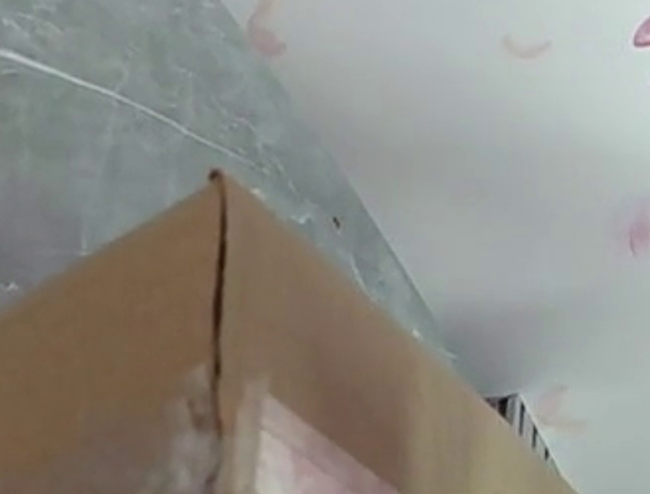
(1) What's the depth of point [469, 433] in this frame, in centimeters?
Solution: 15.4 centimeters from the camera.
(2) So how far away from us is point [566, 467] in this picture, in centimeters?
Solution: Somewhere near 76.0 centimeters.
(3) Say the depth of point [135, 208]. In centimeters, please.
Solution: It's about 37.1 centimeters away.
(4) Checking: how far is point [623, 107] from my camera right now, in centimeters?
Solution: 59.7 centimeters or so.
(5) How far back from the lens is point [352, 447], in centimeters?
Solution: I'd estimate 11.9 centimeters.
